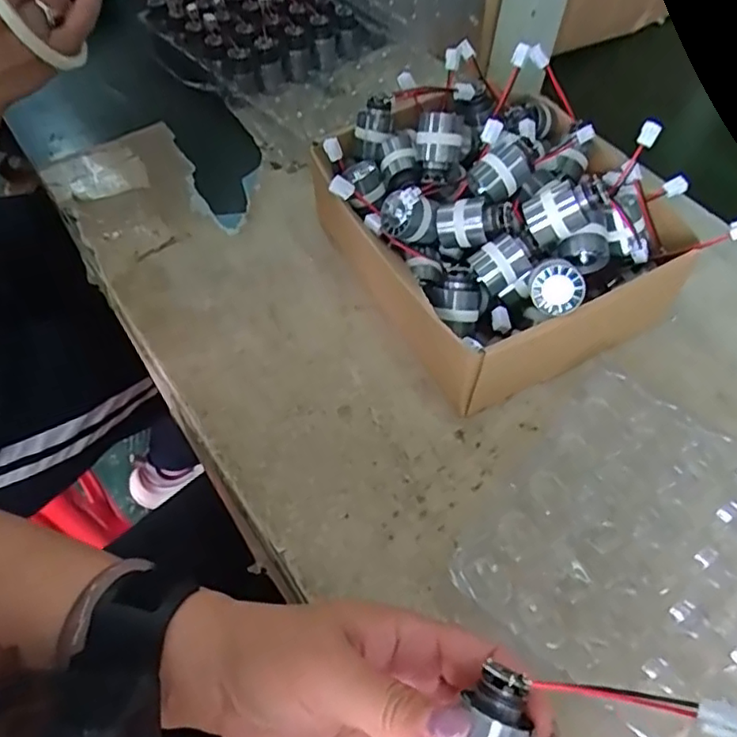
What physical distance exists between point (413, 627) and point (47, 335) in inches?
20.18

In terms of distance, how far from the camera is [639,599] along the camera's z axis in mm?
327

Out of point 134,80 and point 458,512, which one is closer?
point 458,512

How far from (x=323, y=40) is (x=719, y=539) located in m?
0.54

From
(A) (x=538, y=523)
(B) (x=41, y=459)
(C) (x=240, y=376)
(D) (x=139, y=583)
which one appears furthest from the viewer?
(B) (x=41, y=459)

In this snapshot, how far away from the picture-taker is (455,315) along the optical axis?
367 mm

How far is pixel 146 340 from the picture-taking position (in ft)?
1.37

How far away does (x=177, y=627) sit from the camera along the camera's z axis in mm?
263

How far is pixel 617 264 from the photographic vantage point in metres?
0.41

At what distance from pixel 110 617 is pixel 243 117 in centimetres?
45.3

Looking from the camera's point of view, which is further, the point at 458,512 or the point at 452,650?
the point at 458,512

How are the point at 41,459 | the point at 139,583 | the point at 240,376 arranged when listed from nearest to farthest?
the point at 139,583 → the point at 240,376 → the point at 41,459

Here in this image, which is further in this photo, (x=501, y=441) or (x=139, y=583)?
(x=501, y=441)

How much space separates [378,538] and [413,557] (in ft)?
0.07

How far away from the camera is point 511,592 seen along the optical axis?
332 mm

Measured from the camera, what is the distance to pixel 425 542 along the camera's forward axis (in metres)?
0.35

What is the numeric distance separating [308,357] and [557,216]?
0.18 m

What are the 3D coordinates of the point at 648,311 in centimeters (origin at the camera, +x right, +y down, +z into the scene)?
(18.3, -3.7, 40.4)

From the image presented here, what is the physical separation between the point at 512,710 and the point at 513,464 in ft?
0.58

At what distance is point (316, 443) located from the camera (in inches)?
14.92

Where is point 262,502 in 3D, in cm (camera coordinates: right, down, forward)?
(-6.1, 7.7, 35.4)

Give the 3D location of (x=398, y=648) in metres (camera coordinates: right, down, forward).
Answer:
(0.012, 0.111, 0.244)

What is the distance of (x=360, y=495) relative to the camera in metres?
0.36
